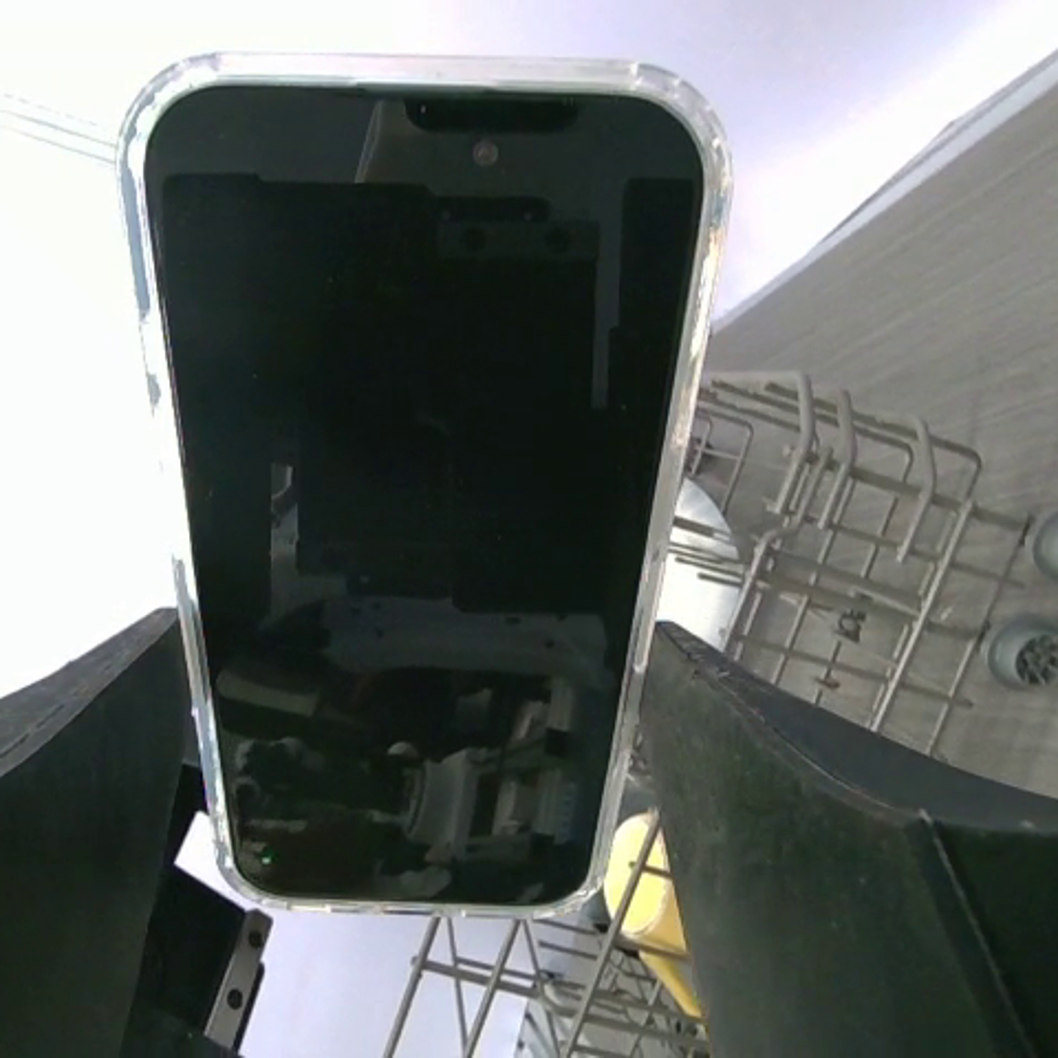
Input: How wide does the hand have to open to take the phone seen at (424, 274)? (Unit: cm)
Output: about 7.5 cm
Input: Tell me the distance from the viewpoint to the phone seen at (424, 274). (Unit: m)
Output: about 0.114 m
